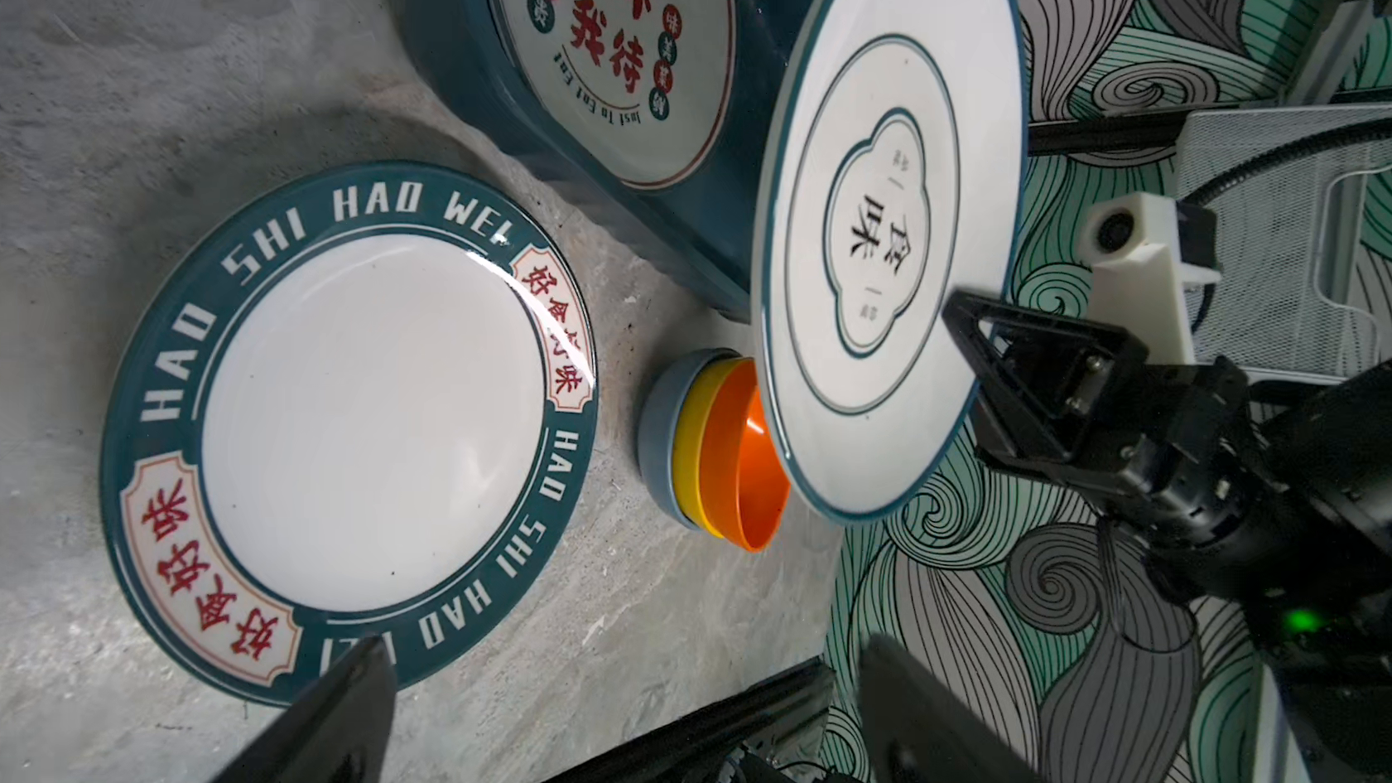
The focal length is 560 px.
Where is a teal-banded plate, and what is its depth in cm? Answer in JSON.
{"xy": [358, 422], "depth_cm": 23.1}
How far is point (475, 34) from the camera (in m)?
0.183
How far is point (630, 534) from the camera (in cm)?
39.0
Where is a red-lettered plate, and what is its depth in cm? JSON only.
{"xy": [609, 1], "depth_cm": 30.0}
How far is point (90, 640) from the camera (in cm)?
17.8
